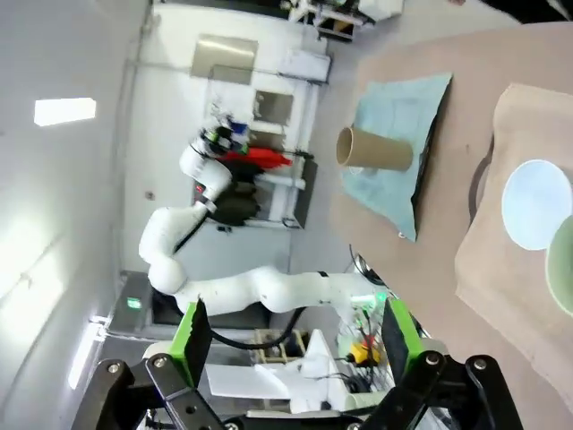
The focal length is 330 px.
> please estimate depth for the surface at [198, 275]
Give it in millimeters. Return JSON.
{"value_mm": 4467}
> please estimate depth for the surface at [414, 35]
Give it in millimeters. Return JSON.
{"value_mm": 2047}
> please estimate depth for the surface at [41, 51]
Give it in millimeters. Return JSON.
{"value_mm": 1511}
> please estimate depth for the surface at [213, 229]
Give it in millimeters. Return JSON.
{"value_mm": 4291}
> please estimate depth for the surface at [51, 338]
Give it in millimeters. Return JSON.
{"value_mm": 2053}
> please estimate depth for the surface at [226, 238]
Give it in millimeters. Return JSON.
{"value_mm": 4371}
